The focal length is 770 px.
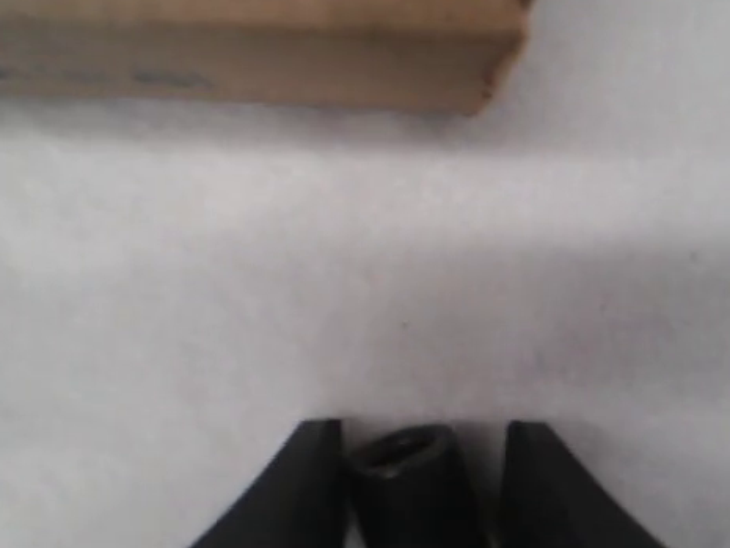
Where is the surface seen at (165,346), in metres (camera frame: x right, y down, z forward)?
(-0.031, 0.011, 0.123)

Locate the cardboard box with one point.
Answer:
(215, 40)

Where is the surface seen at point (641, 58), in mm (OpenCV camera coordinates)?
(43, -34, 119)

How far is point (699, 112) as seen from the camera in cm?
12.0

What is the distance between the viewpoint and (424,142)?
0.12 metres

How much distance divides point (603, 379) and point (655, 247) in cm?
2.3

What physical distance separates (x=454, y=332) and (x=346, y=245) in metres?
0.02

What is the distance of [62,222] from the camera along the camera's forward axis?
0.12 metres

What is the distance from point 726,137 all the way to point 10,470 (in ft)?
0.40

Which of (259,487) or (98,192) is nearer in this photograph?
(259,487)

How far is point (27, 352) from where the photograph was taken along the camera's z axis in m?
0.12

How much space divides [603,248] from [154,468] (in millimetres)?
78

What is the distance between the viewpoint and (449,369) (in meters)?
0.12

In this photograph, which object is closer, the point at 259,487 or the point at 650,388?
the point at 259,487

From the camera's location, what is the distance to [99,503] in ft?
0.41

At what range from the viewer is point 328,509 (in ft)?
0.33

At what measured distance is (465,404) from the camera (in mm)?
122
